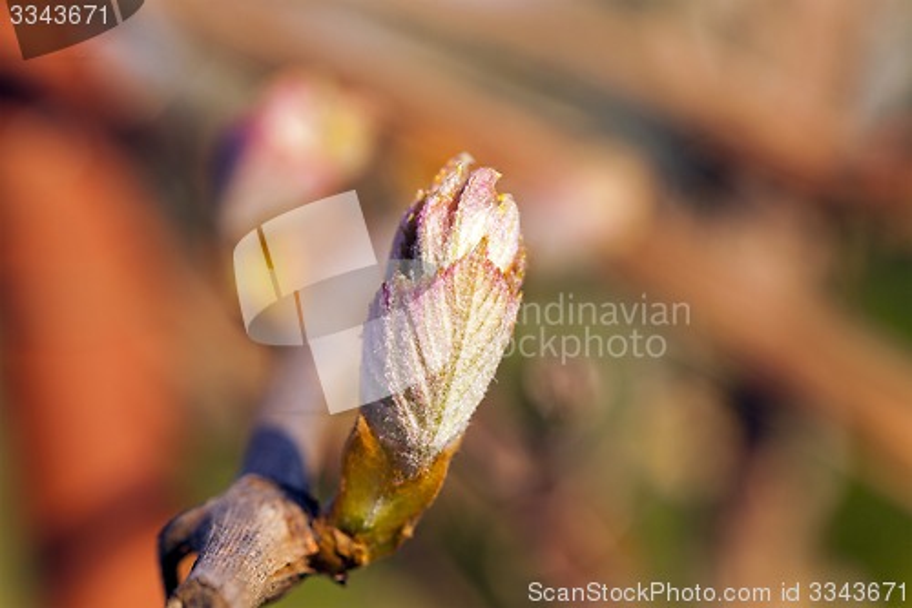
the surface at (466, 280) distance to camera = 9cm
the young sprout at pixel (427, 355) distance to camera = 9cm
the surface at (418, 375) distance to camera = 10cm
the surface at (458, 287) distance to camera = 9cm
the surface at (334, 384) distance to camera = 12cm
